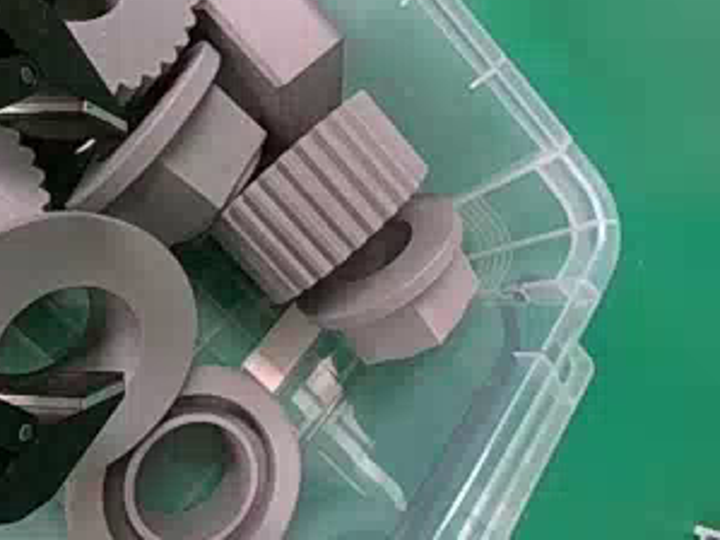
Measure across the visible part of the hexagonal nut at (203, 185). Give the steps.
Real size ≈ 3.2 cm
Edges: (165, 152), (225, 205)
Apparent size = √((225 - 165)² + (205 - 152)²) = 80 px
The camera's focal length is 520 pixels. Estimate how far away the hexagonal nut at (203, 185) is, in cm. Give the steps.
Distance = focal length × real size / apparent size = 520 × 3.2 / 80 = 20.8 cm
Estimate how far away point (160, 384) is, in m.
0.209
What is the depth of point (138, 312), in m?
0.197
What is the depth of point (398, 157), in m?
0.239
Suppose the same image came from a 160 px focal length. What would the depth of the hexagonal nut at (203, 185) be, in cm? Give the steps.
Distance = focal length × real size / apparent size = 160 × 3.2 / 80 = 6.4 cm
